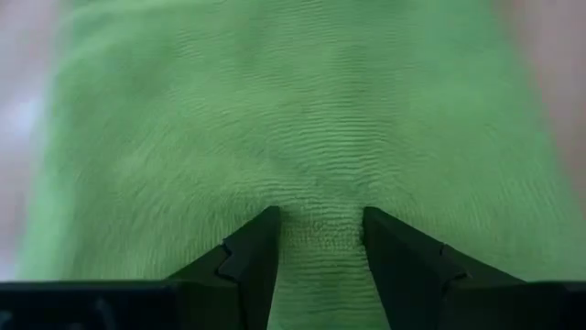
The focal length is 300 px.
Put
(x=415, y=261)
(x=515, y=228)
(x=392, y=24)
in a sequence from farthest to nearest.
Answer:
(x=392, y=24) → (x=515, y=228) → (x=415, y=261)

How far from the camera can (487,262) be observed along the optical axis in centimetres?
10.1

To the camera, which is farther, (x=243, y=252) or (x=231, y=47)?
(x=231, y=47)

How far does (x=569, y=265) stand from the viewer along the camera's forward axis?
0.322 ft

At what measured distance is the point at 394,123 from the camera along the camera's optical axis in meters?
0.12

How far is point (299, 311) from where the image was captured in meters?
0.10

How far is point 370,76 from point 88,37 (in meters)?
0.14

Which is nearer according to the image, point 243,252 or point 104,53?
point 243,252

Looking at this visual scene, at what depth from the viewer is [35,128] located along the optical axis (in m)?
0.14

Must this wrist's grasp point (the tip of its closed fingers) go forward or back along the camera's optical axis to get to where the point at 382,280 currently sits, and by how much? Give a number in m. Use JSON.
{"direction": "back", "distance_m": 0.021}

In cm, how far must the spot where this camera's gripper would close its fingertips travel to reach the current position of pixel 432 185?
4.3

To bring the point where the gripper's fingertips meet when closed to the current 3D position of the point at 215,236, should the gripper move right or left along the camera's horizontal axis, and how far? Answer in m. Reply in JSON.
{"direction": "left", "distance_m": 0.040}

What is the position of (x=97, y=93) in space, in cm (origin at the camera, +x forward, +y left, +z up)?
(13.3, 9.0, 3.4)

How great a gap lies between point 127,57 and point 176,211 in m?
0.08

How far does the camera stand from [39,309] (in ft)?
0.12

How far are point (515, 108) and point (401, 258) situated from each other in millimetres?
86

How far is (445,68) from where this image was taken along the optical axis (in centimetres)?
12.5

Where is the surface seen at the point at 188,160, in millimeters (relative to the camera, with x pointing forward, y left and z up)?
(121, 44, 3)

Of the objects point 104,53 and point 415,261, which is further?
point 104,53

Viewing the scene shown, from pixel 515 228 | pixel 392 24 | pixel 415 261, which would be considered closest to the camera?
pixel 415 261

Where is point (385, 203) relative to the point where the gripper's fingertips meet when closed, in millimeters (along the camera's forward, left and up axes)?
(0, -23, 6)

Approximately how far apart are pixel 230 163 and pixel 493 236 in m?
0.10

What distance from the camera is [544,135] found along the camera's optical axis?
11.2 cm

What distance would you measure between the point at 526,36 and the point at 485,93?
0.04 meters

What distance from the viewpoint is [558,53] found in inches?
4.82

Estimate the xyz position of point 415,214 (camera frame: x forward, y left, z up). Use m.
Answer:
(0.108, -0.044, -0.017)

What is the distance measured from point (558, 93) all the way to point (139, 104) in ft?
0.57
